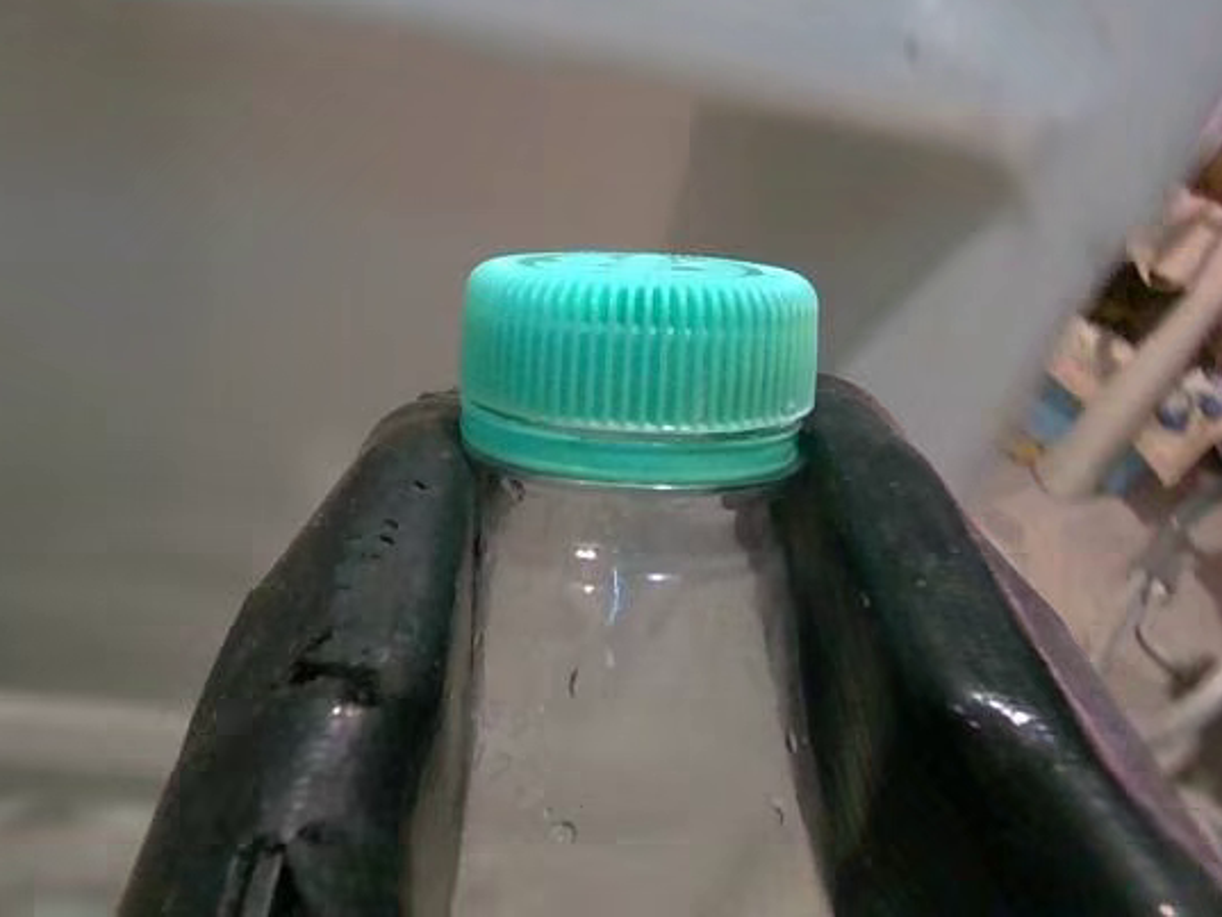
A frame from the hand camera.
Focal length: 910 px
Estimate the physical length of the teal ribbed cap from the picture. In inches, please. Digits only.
1.2
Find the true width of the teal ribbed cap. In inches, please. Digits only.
0.8
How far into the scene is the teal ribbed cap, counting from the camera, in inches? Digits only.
2.9
